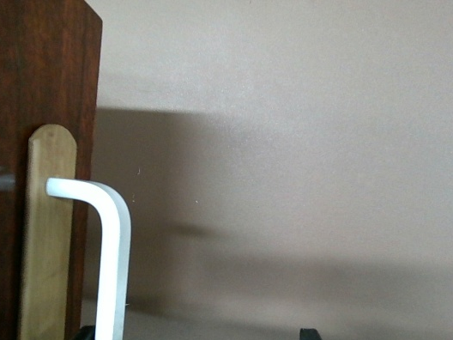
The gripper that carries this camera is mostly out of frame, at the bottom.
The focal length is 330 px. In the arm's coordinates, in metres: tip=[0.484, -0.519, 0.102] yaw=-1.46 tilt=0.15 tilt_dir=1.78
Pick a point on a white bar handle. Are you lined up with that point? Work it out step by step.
White bar handle: pixel (111, 206)
Where the gripper would land: (230, 273)
Error right in the picture ~ -0.028 m
Error up in the picture ~ 0.067 m
Picture right, in the arm's axes = (cos(yaw), sin(yaw)) = (cos(-1.46), sin(-1.46)) = (0.111, -0.994)
Picture up, in the arm's axes = (-sin(yaw), cos(yaw)) = (0.994, 0.111)
Move = error right * picture right + error up * picture up = -0.028 * (0.111, -0.994) + 0.067 * (0.994, 0.111) = (0.063, 0.035) m
Target = tip + move = (0.484, -0.519) + (0.063, 0.035) = (0.547, -0.484) m
Distance to move = sqrt(0.063**2 + 0.035**2) = 0.072 m
Lined up (within 0.02 m)? 0.072 >= 0.02, so no
